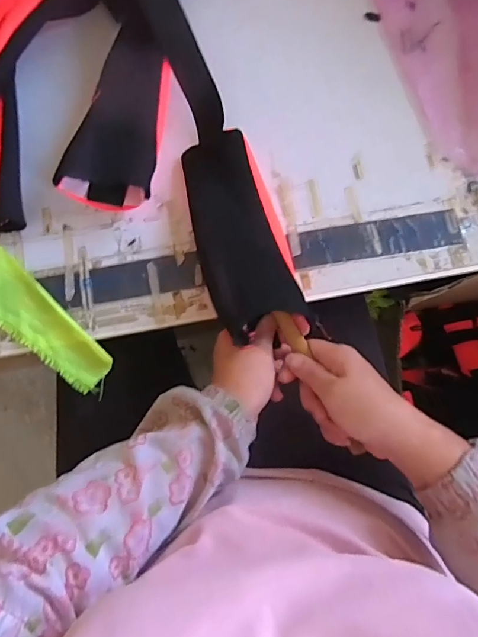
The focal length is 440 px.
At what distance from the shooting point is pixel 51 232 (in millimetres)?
462

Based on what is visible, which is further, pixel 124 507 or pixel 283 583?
pixel 124 507

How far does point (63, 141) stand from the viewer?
42.1cm

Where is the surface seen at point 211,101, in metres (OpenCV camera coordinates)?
(-0.030, -0.235, 0.447)

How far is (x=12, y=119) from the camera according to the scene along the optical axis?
431 mm

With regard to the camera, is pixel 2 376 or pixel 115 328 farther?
pixel 2 376

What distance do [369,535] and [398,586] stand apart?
0.376ft

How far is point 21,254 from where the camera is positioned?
455 millimetres

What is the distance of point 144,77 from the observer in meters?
0.426

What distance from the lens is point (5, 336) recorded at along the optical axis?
1.489ft

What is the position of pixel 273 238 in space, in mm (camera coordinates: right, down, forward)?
(34, -84, 447)

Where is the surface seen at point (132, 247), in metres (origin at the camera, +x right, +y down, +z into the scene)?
(-0.115, -0.079, 0.464)

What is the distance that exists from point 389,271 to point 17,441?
1076 millimetres

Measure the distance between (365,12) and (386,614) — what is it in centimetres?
57.1

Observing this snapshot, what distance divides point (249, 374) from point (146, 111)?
0.935ft

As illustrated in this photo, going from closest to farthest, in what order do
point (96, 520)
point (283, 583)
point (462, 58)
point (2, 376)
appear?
point (283, 583)
point (96, 520)
point (462, 58)
point (2, 376)

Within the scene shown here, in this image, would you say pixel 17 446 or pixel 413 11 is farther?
pixel 17 446

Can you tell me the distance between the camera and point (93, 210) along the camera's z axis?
467mm

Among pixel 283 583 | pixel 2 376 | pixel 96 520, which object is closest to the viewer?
pixel 283 583

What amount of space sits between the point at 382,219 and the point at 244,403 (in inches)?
9.51

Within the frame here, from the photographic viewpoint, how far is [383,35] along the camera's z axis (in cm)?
49.2

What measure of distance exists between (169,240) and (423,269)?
0.882ft

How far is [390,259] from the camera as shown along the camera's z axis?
0.473m
